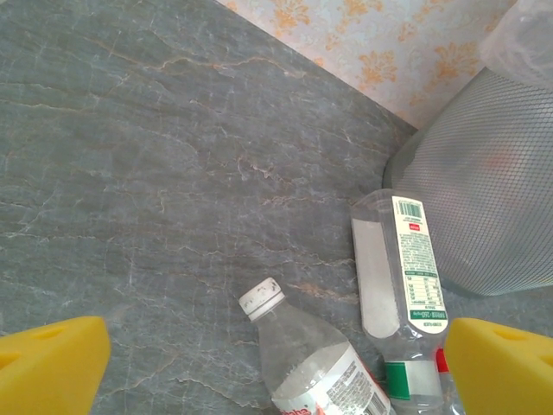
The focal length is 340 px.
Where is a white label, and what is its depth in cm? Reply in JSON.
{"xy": [427, 315], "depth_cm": 27.0}
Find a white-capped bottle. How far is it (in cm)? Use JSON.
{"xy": [314, 373], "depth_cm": 21.8}
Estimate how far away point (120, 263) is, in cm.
25.9
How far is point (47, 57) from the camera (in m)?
0.313
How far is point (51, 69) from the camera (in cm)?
30.9
